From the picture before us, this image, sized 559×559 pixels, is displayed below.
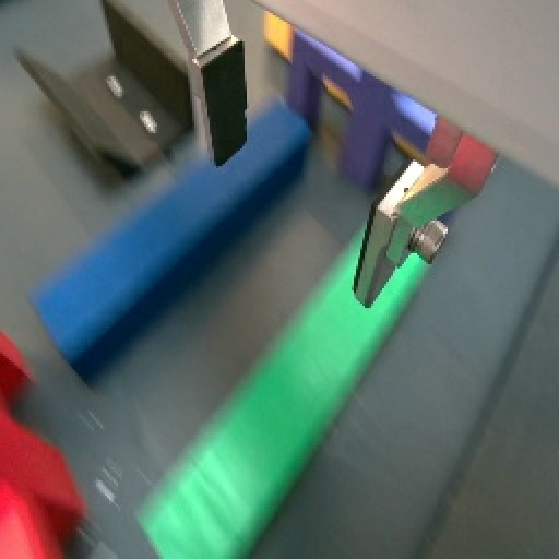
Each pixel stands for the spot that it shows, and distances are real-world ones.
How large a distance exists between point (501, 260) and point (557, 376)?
0.288ft

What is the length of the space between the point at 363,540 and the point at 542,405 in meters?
0.115

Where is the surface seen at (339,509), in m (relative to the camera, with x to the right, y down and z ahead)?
(0.037, 0.096, 0.187)

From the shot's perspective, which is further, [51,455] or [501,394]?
[501,394]

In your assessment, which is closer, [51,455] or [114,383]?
[51,455]

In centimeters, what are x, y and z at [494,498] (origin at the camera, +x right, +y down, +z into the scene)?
(11.2, 8.4, 17.1)

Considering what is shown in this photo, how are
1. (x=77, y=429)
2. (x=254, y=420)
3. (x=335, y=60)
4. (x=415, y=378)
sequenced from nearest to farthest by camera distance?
(x=254, y=420)
(x=77, y=429)
(x=415, y=378)
(x=335, y=60)

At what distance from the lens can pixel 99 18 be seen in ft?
1.208

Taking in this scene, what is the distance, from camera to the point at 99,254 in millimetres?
202

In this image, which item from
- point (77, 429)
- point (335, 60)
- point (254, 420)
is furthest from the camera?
point (335, 60)

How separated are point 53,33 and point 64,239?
0.697 ft

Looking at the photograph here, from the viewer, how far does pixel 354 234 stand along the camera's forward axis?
0.266 m

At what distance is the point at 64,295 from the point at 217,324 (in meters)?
0.090

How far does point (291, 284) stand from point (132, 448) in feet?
0.417

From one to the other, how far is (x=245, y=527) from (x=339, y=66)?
0.227 m

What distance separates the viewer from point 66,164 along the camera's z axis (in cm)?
27.9

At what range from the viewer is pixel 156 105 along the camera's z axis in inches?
12.12

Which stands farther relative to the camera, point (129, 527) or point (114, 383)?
point (114, 383)

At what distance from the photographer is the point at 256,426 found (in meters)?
0.167

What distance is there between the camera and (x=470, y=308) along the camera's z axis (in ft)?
0.803

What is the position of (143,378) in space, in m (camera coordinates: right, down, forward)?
(-0.081, 0.046, 0.210)

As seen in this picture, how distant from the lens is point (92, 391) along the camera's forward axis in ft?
0.672

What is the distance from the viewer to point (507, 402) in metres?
0.201
